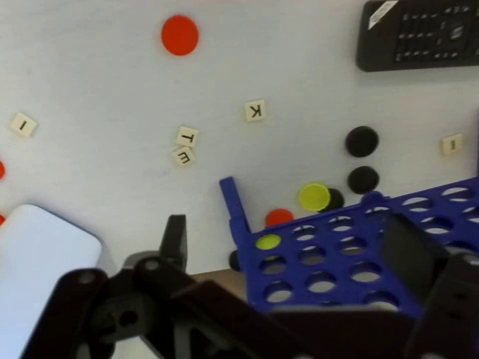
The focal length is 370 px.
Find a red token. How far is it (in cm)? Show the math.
Pixel: (178, 34)
Endpoints: (166, 21), (193, 49)
Size in pixels = sqrt((193 - 166)**2 + (49 - 21)**2) = 39 px
True size ~ 3.2 cm
Distance = focal length * true size / size in pixels = 370 * 3.2 / 39 = 30.4 cm
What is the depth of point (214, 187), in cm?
40.2
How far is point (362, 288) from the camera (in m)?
0.264
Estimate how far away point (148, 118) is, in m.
0.359
